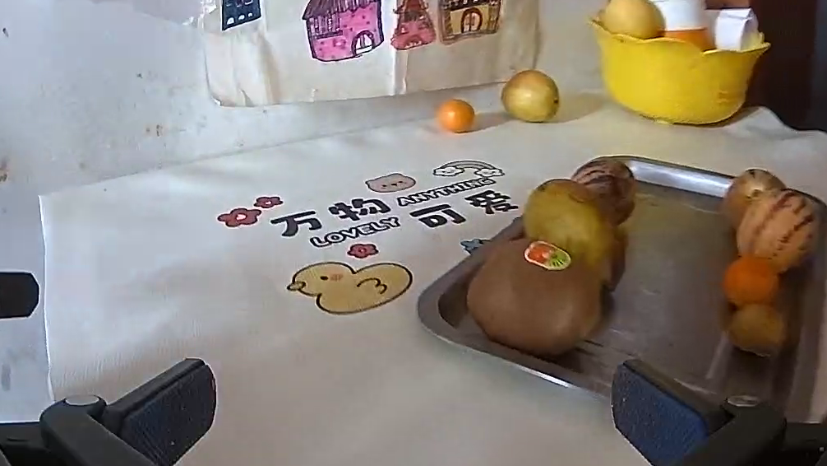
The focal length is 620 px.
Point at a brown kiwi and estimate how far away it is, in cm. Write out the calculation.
Position in the image: (527, 305)
Edges: (480, 270), (592, 330)
Size in pixels = √((592 − 480)² + (330 − 270)²) = 127 px
Real size ≈ 6.1 cm
Distance = focal length × real size ÷ size in pixels = 620 × 6.1 ÷ 127 = 29.8 cm
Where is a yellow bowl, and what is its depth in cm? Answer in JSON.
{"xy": [663, 78], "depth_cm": 58.3}
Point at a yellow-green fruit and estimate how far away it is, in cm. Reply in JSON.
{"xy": [627, 15], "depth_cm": 57.0}
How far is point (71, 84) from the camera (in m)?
0.460
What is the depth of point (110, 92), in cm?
48.0
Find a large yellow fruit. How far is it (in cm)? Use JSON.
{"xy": [778, 226], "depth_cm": 32.0}
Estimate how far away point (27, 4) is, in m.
0.414
